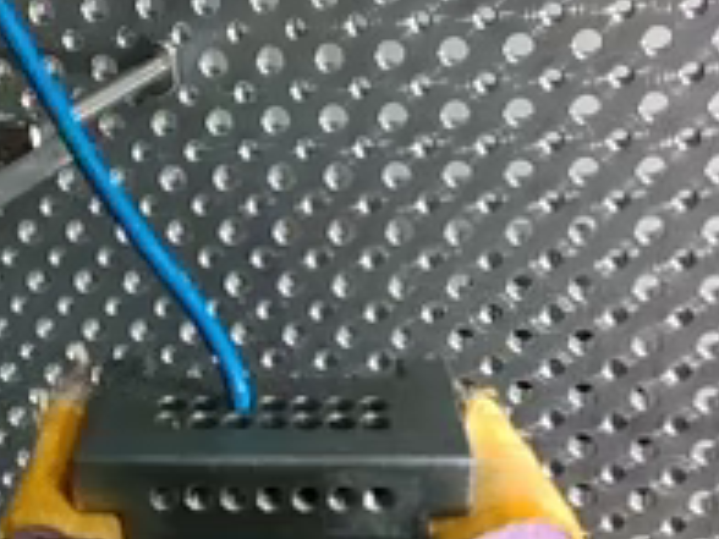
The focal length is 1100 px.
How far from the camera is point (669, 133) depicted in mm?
353

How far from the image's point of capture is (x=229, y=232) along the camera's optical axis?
394 mm

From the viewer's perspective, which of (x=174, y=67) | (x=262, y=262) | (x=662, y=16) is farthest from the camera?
(x=262, y=262)

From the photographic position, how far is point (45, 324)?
0.42 meters

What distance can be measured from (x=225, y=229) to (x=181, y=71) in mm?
58

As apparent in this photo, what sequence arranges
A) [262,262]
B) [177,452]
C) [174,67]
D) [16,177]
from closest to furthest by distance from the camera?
[177,452], [16,177], [174,67], [262,262]

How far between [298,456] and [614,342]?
27.8 cm

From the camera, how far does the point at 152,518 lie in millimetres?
120

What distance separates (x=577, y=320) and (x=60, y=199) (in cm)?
18.9

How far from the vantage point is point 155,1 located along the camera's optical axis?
0.37 metres

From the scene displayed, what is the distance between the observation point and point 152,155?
0.39m

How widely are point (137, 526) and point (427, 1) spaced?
0.26 metres

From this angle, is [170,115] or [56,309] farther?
[56,309]

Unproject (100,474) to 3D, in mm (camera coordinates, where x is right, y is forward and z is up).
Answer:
(-28, 118, -22)

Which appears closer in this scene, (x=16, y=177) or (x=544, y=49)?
(x=16, y=177)

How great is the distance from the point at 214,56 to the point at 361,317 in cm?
10.4

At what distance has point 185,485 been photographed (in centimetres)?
11.8

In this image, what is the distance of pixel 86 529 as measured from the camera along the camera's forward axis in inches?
4.66

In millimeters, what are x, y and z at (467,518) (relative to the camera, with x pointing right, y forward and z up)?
(12, 122, -27)

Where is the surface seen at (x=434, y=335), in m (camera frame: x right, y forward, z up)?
(0.026, 0.392, -0.023)

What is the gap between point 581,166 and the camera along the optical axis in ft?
1.19

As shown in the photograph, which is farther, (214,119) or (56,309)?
(56,309)

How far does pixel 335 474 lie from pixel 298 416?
11 mm
